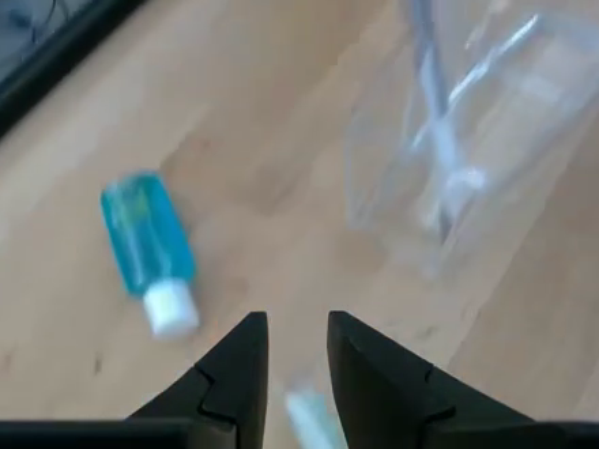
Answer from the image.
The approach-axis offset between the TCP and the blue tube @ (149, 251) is 10.6 centimeters.
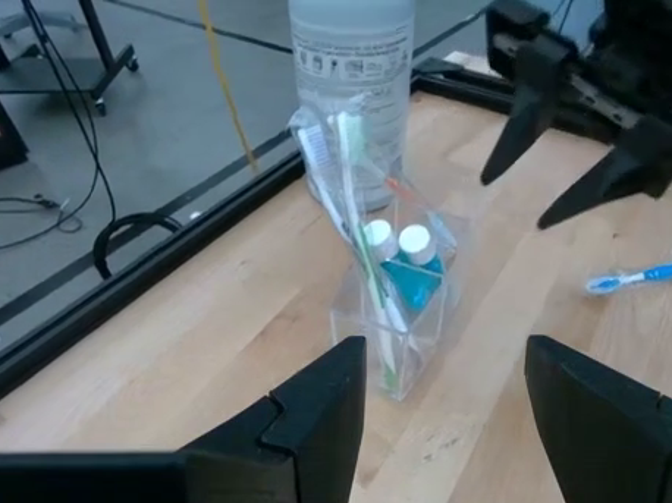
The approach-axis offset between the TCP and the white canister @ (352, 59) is 32.1 centimeters.
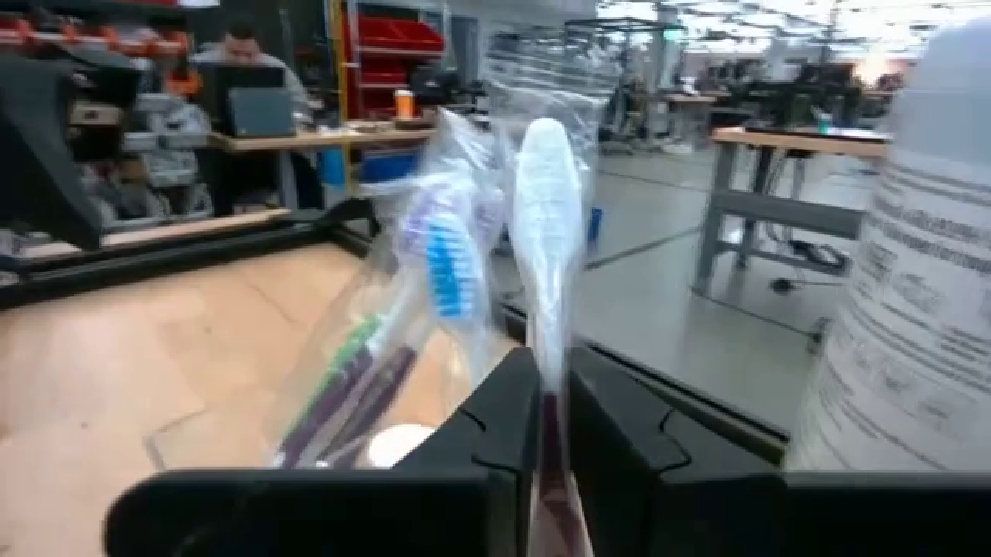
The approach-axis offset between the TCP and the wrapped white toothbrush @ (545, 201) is 1.8 centimeters.
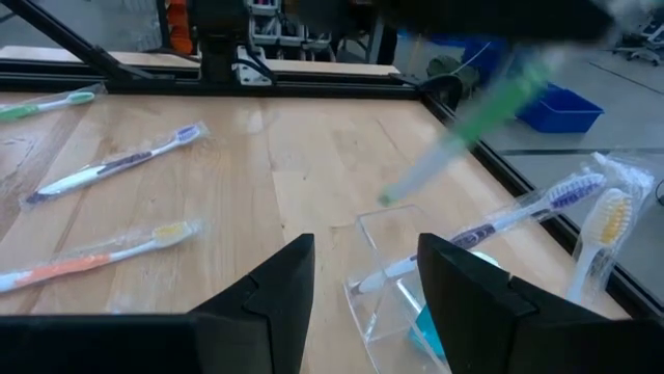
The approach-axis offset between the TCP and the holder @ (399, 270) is 11.5 centimeters.
